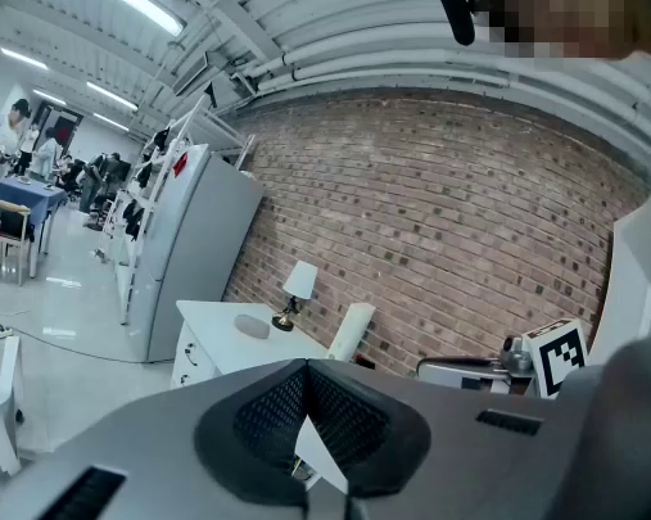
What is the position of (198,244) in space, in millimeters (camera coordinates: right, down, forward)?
(-818, -103, 1103)

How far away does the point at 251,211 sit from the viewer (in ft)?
4.480

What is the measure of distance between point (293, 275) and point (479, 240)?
0.961 m

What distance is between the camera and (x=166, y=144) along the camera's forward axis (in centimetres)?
158.1

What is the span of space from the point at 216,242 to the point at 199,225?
6.98 inches

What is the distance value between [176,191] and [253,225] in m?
0.634

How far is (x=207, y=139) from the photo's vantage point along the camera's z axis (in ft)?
5.389

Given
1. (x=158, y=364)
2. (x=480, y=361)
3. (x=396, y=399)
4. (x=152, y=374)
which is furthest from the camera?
(x=158, y=364)

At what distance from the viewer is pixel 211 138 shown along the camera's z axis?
5.272ft

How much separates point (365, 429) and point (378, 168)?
1.249 m

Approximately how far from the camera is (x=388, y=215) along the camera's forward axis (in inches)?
40.52

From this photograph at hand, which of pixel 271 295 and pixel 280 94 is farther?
pixel 280 94

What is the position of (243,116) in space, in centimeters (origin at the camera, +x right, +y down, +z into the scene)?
(-103.4, -188.0, 204.9)

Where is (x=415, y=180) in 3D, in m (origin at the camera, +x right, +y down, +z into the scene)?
(0.502, -0.441, 0.993)

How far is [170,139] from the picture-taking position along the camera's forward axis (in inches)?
61.05

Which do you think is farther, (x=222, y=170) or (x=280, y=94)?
(x=280, y=94)

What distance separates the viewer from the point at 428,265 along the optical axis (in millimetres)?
896

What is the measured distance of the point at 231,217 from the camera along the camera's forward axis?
125.1cm

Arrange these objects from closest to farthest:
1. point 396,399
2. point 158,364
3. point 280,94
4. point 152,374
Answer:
1. point 396,399
2. point 152,374
3. point 158,364
4. point 280,94

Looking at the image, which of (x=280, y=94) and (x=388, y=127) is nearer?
(x=388, y=127)

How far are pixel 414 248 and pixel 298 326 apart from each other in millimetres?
796

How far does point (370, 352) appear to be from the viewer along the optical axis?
93.3 centimetres

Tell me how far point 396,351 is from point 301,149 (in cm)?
154.0
